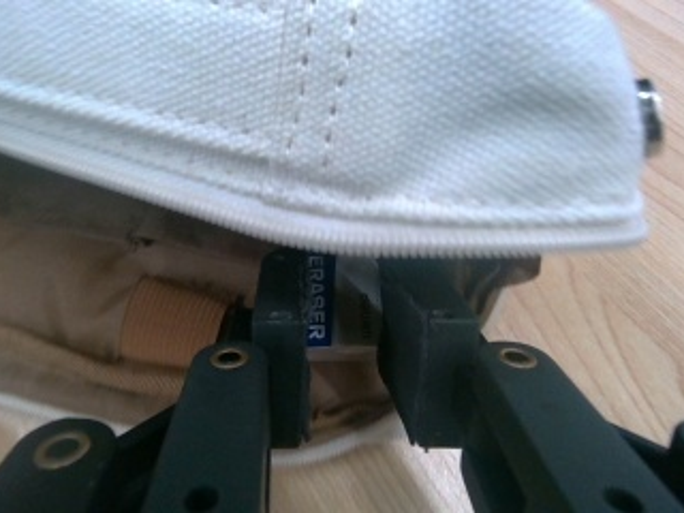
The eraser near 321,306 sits 9.4 centimeters from the camera.
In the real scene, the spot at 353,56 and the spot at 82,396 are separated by 11.0 centimeters, point to point.
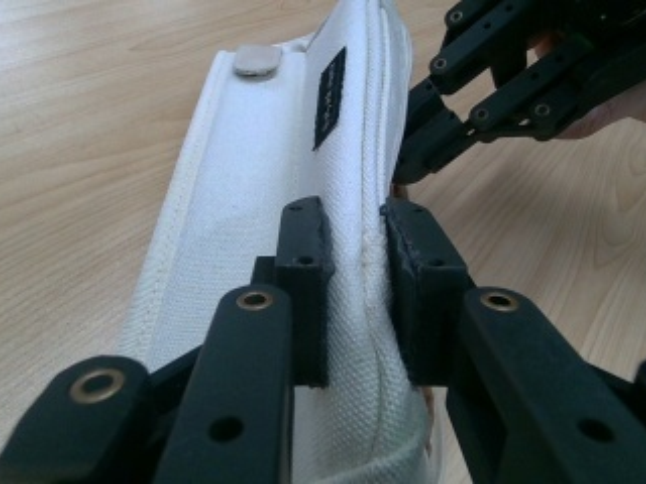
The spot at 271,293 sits 7.8 centimeters from the camera.
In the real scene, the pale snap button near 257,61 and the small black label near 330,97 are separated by 10.8 centimeters, point to point.
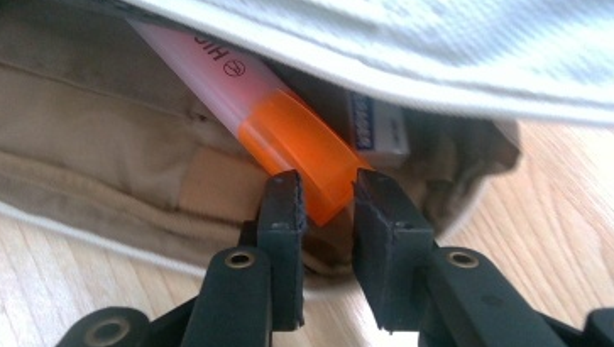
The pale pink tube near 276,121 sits 9.7 centimeters from the camera.
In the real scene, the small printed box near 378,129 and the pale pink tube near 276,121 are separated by 4.2 centimeters, point to point.
